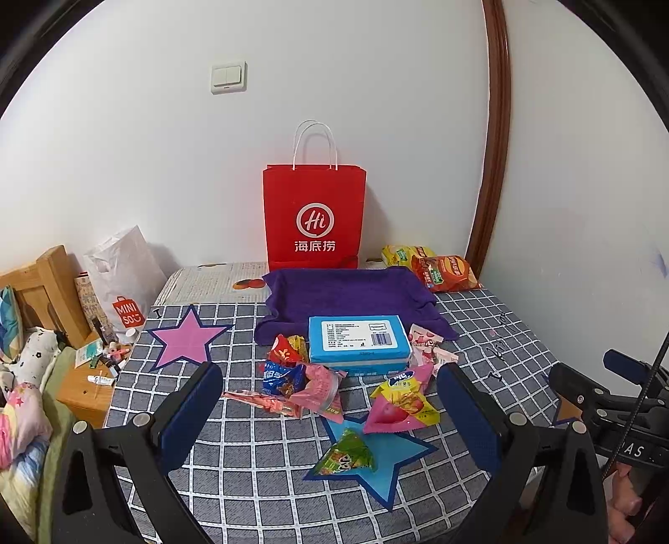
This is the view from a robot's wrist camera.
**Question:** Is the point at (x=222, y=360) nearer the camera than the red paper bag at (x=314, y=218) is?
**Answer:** Yes.

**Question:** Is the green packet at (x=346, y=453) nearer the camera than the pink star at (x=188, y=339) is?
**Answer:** Yes.

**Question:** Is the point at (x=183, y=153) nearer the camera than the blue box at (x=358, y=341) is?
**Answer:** No.

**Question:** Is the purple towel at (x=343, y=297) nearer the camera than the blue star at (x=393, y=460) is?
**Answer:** No.

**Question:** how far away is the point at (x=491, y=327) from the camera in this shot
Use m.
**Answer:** Approx. 0.501 m.

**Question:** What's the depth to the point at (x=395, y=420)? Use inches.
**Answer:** Approx. 12.0 in.

